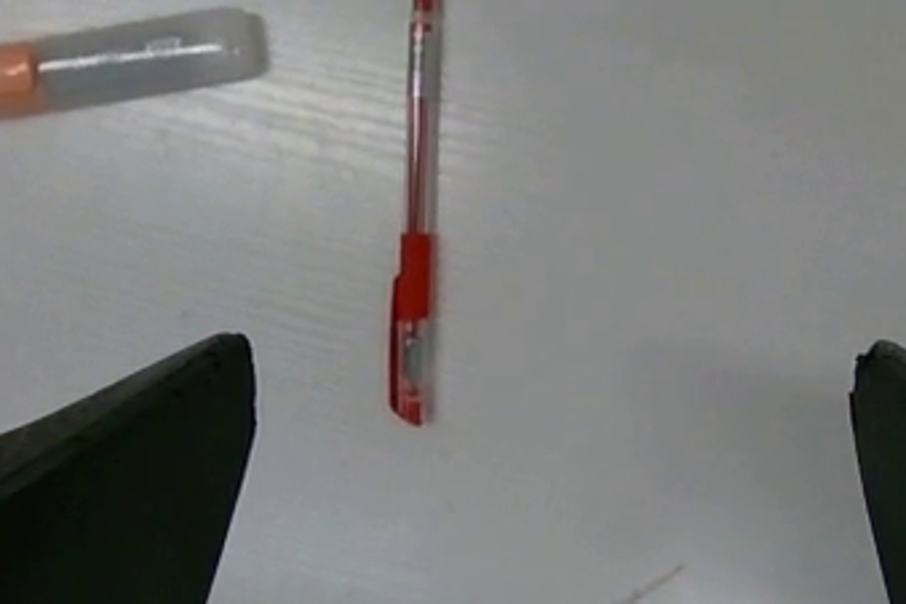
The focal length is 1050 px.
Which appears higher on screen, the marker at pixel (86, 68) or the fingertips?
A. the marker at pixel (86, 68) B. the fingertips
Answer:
A
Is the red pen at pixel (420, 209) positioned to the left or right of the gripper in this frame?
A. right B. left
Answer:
B
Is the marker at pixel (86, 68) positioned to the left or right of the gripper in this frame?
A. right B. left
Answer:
B
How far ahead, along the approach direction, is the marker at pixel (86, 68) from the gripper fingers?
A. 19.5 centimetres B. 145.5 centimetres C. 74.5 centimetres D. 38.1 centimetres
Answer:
A
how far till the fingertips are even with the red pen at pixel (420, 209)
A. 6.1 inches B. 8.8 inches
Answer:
A
